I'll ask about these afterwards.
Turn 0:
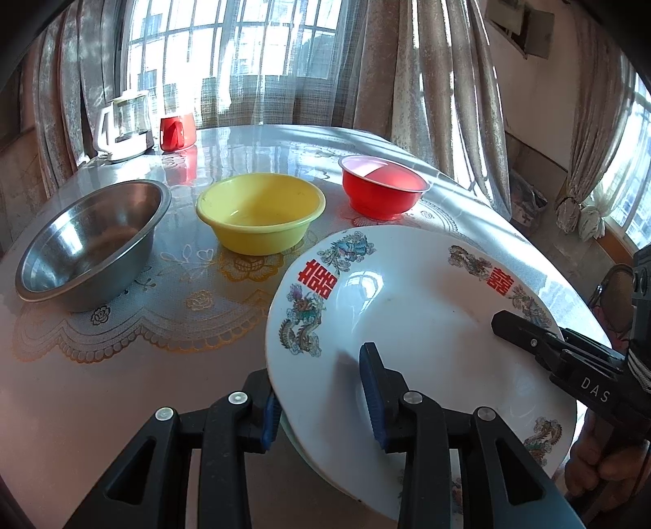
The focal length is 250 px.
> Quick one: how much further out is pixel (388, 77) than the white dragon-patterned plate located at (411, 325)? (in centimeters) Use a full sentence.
Along the depth axis, pixel (388, 77) lies beyond the white dragon-patterned plate located at (411, 325) by 56.6 centimetres.
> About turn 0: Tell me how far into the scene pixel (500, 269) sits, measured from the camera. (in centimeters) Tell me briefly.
Pixel (500, 269) sits 16.7 centimetres from the camera.
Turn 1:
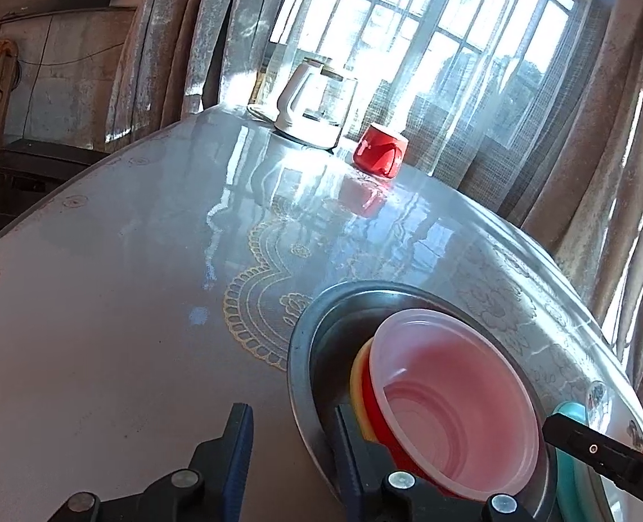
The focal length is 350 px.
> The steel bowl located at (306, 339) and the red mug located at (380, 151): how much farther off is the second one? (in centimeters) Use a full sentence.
Subtracting the depth of the steel bowl located at (306, 339) from that of the red mug located at (380, 151) gives 45.8 centimetres.
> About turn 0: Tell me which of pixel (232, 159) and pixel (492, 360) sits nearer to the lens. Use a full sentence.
For pixel (232, 159) versus pixel (492, 360), closer to the camera is pixel (492, 360).
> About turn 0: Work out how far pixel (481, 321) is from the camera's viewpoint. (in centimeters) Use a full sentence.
The estimated depth of pixel (481, 321) from the camera is 16.4 centimetres.
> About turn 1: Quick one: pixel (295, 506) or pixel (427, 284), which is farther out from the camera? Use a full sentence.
Between pixel (295, 506) and pixel (427, 284), the one that lies farther from the camera is pixel (427, 284).
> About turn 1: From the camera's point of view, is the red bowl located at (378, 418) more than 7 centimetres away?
yes
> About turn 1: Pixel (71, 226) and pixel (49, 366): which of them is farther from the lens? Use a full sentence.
Comparing how far pixel (71, 226) and pixel (49, 366) are from the camera, the farther is pixel (71, 226).
